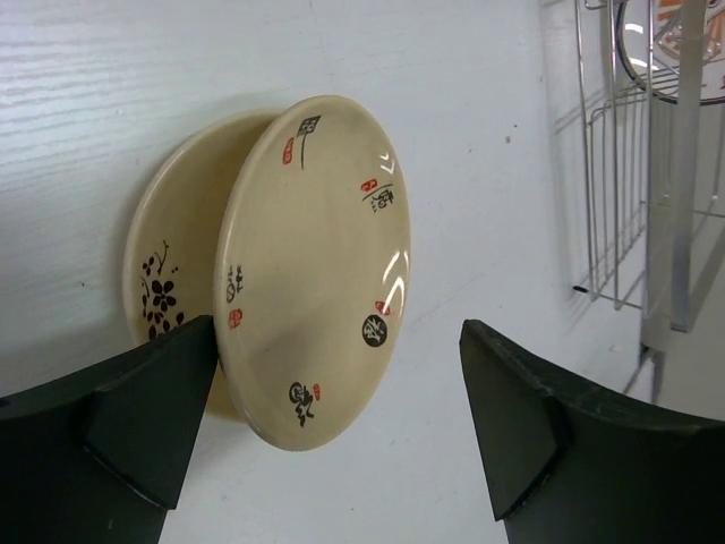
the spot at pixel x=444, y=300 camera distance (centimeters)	33.8
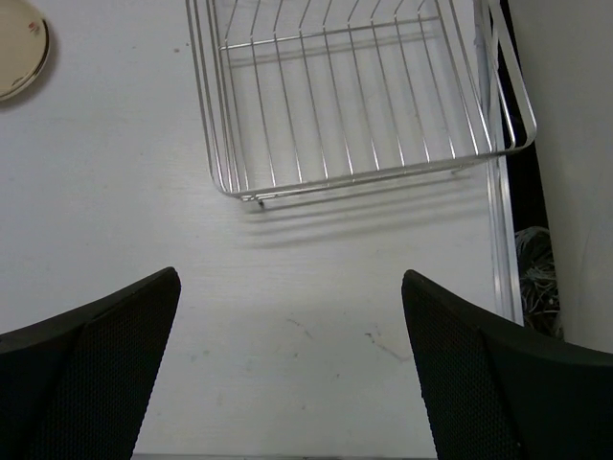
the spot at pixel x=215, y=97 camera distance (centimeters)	46.9
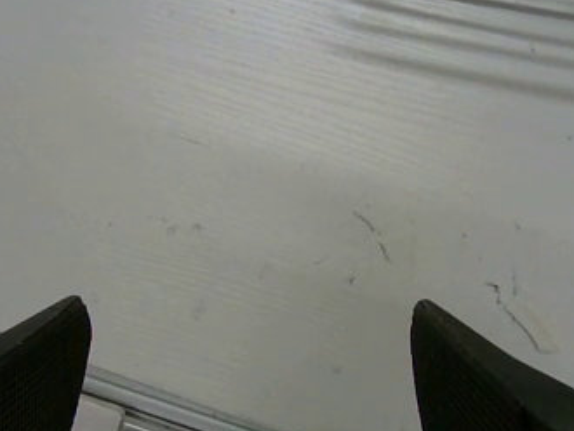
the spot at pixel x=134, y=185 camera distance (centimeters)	42.1
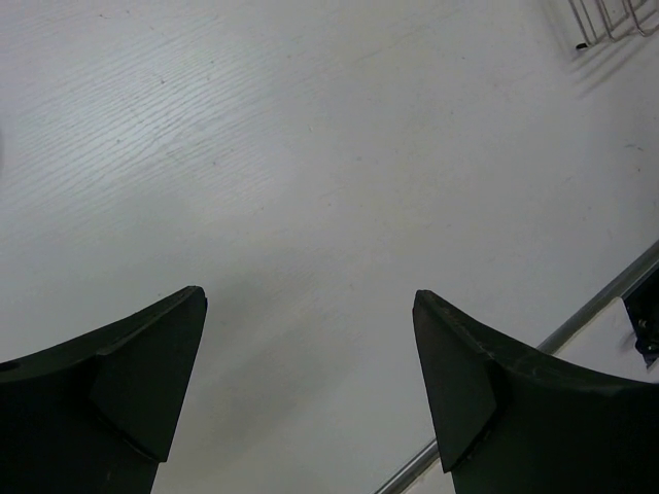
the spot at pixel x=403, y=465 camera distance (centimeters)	43.1
